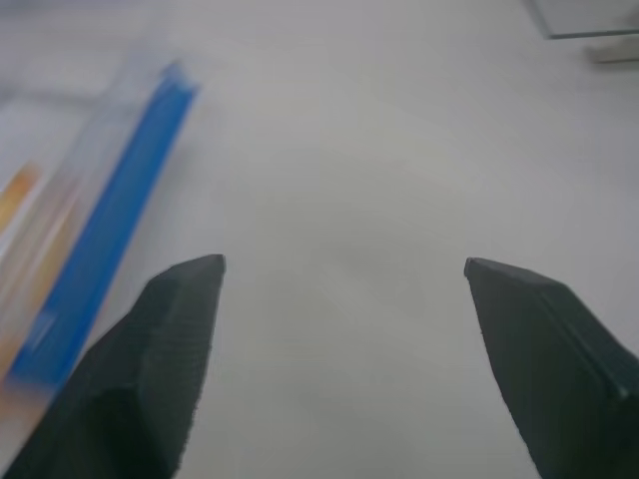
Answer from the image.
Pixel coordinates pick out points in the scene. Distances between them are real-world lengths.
Question: Tell me the distance between the point at <528, 19> and the point at <558, 42>. Answer in a sentence.
Answer: Measured point to point, the point at <528, 19> and the point at <558, 42> are 2.8 centimeters apart.

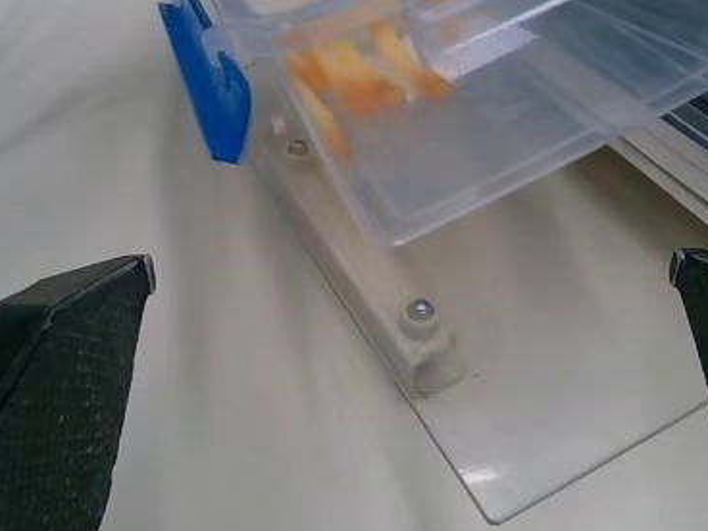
Question: Tell me the distance between the point at <204, 229> and the point at <120, 108>. Answer in a sentence.
Answer: Measured point to point, the point at <204, 229> and the point at <120, 108> are 11.2 centimeters apart.

